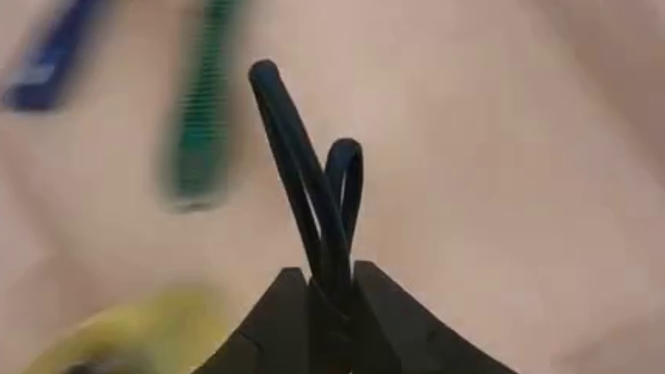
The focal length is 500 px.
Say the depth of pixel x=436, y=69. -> 20.4 centimeters
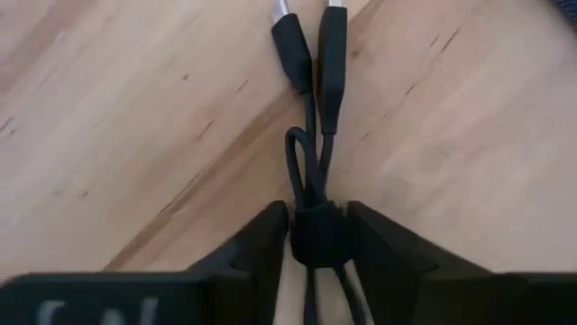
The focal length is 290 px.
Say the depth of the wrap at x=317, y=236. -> 9.1 centimeters
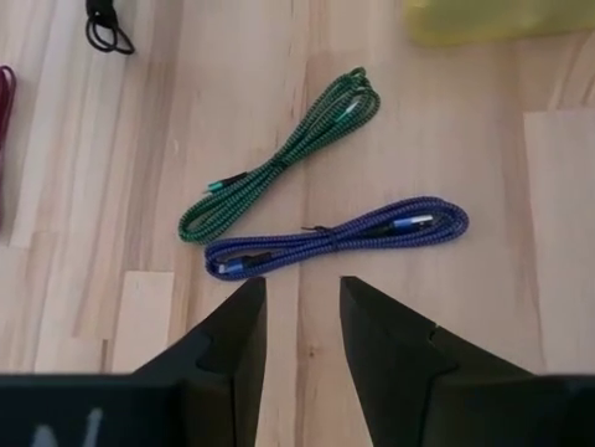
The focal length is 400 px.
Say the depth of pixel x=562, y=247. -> 24.0 centimeters
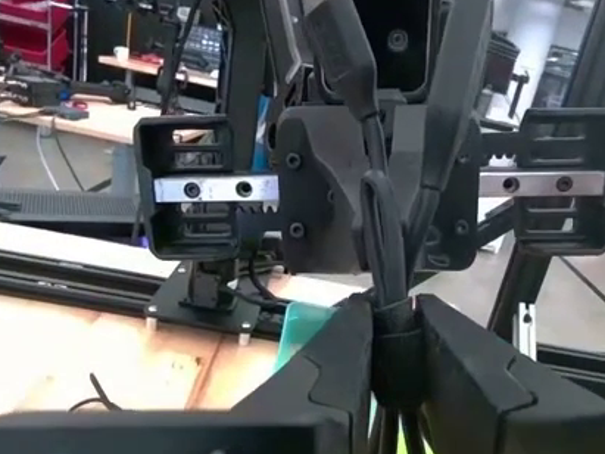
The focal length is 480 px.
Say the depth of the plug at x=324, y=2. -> 11.2 centimeters
